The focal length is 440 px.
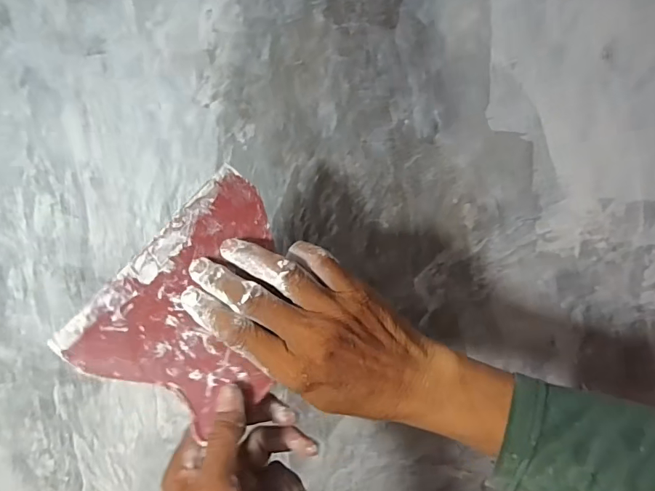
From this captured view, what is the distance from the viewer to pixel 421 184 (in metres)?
0.48

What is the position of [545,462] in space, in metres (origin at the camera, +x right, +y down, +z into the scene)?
(0.136, 0.135, 0.276)

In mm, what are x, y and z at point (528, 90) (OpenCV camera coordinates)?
(207, -159, 456)

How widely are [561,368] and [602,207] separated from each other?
0.20 meters

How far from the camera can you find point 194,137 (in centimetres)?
46.2

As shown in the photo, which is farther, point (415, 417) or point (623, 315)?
point (623, 315)

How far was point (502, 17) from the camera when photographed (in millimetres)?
436

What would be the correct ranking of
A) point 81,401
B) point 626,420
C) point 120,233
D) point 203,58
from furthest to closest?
point 81,401 > point 120,233 > point 203,58 > point 626,420

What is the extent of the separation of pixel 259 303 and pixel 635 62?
44.9 cm

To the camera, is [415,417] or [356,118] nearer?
[415,417]

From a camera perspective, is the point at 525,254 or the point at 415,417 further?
the point at 525,254

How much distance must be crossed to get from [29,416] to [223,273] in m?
0.43

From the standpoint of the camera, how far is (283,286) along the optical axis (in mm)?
277

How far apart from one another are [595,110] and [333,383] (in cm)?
40.0

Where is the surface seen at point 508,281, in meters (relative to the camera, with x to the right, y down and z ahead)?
(0.207, 0.041, 0.505)

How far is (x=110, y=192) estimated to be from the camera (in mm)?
478

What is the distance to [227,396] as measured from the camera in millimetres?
277

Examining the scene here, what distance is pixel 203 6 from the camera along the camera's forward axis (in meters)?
0.43

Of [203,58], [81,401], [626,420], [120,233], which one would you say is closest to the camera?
[626,420]

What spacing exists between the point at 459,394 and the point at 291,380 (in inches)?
4.34

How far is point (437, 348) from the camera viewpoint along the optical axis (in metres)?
0.30

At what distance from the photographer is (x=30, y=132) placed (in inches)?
18.06

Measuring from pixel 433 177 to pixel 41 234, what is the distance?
0.43 m
